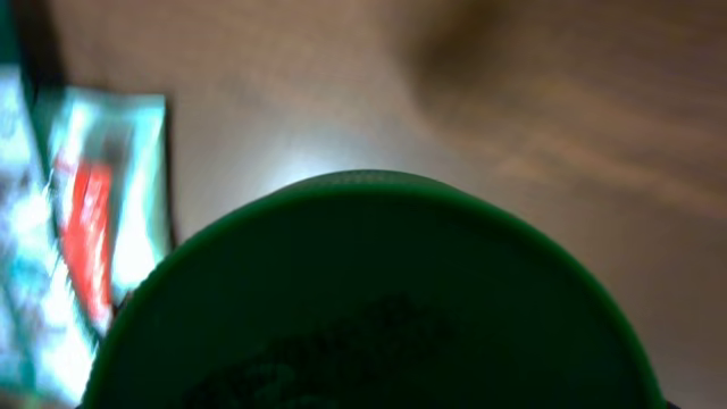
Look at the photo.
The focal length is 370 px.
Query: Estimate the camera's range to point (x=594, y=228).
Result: The camera is 20.8 cm from point (x=594, y=228).
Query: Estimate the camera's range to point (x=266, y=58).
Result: The camera is 20.3 cm from point (x=266, y=58).
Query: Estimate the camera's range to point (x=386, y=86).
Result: The camera is 19.9 cm from point (x=386, y=86).
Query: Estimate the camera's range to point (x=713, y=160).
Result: The camera is 18.7 cm from point (x=713, y=160).
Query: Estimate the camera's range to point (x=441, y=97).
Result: The camera is 19.6 cm from point (x=441, y=97).
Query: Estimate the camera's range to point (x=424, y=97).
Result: The camera is 19.7 cm from point (x=424, y=97).
